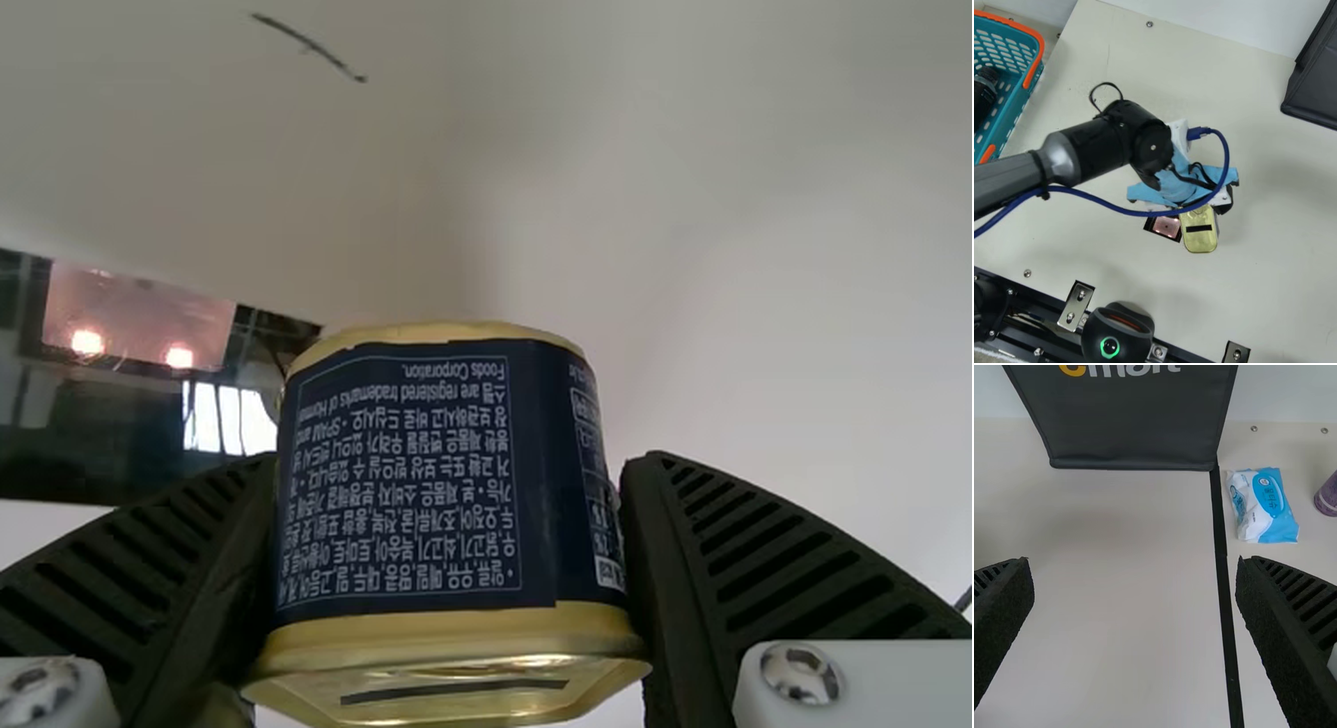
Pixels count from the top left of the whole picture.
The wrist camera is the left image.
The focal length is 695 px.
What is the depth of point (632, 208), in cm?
17.4
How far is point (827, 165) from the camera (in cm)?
18.9
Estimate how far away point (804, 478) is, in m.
0.264
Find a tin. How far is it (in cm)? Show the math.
Position in the image: (431, 484)
Edge pixels: (275, 538), (616, 515)
Apparent size = √((616 − 275)² + (538 − 515)²) = 342 px
True size ≈ 5.0 cm
Distance from the camera = focal length × true size / apparent size = 695 × 5.0 / 342 = 10.2 cm
